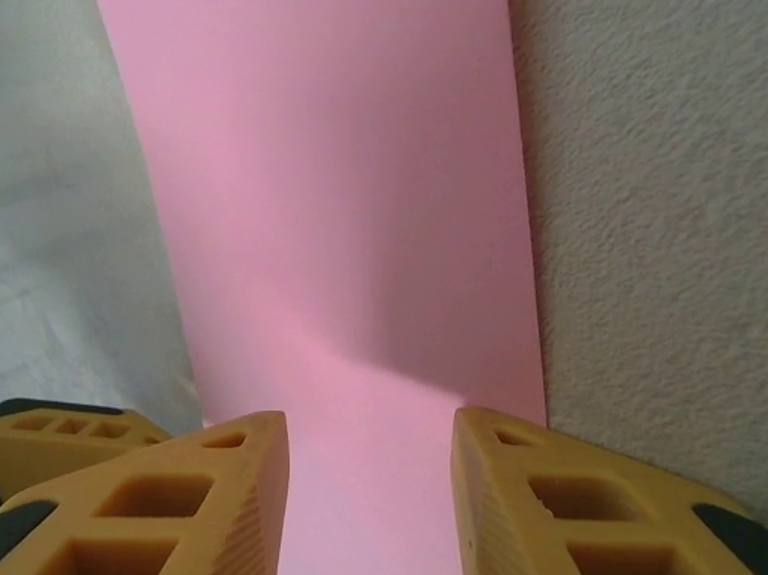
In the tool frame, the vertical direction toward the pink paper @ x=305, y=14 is up.
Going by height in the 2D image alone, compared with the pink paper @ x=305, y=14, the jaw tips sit lower.
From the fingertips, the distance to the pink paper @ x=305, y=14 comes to 66 millimeters.
